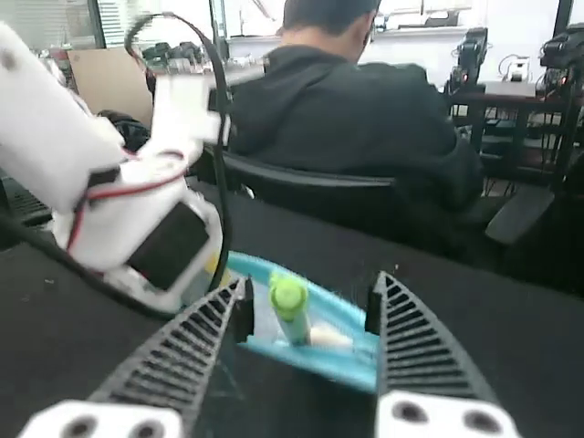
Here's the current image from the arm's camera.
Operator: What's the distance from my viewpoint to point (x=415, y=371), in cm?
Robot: It's roughly 8.8 cm from the lens.
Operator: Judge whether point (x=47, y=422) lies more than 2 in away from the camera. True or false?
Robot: true
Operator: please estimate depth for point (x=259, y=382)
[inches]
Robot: 13.1 in from the camera.
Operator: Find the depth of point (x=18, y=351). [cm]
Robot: It's roughly 39.1 cm from the lens.
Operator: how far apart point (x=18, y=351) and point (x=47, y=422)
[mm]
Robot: Around 395 mm, point to point.
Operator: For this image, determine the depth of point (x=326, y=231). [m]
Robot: Depth: 0.531 m.
